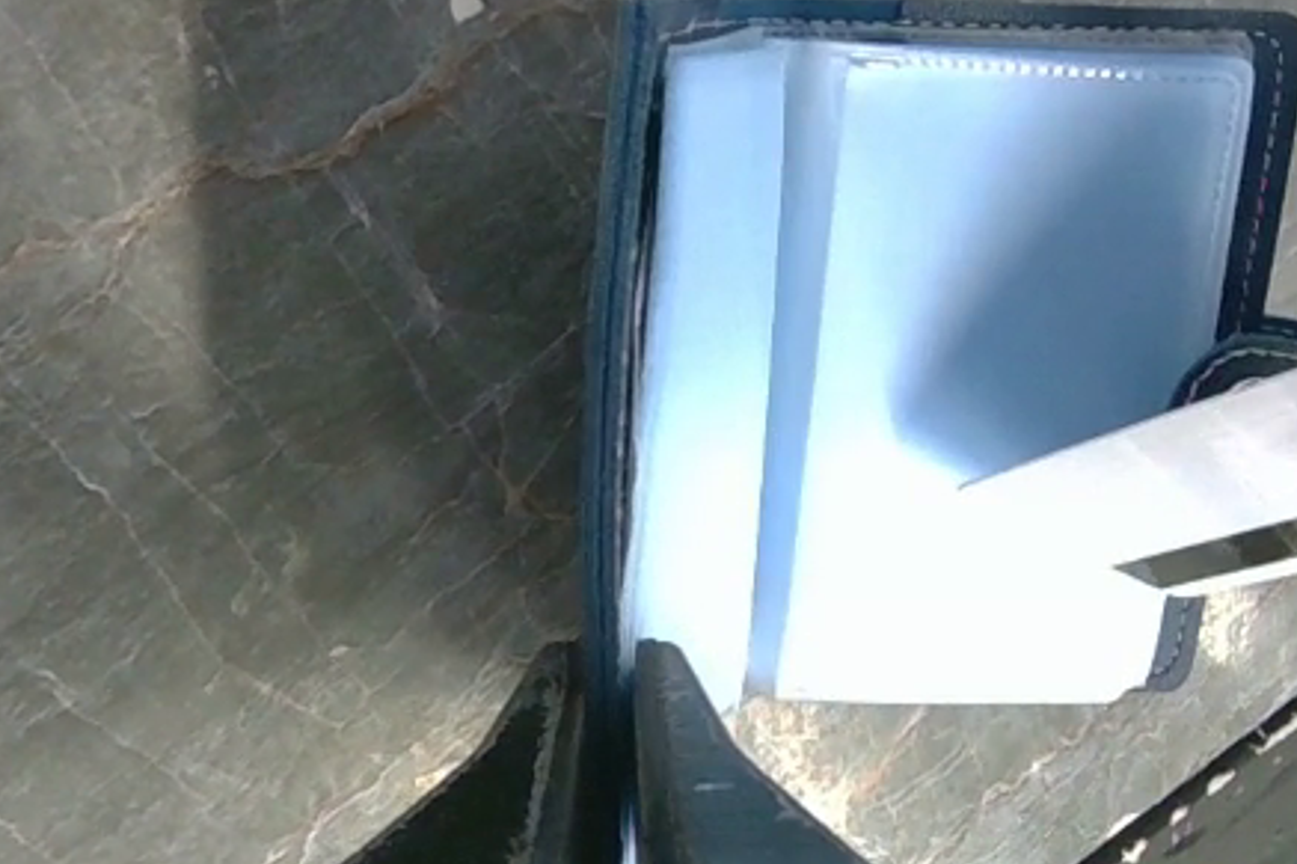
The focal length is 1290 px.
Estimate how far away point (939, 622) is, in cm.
19.3
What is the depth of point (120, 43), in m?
0.131
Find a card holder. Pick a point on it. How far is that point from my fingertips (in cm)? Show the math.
Where the fingertips would meet: pixel (608, 669), depth ~ 14.9 cm
Card holder: pixel (942, 215), depth ~ 17.0 cm
Forward = object depth - fingertip depth = 17.0 - 14.9 = 2.1 cm
Right of the fingertips ~ 4.4 cm
Down from the fingertips ~ -5.7 cm
Distance = sqrt(forward**2 + right**2 + down**2) = sqrt(2.1**2 + 4.4**2 + (-5.7)**2) = 7.5 cm
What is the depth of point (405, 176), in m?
0.153
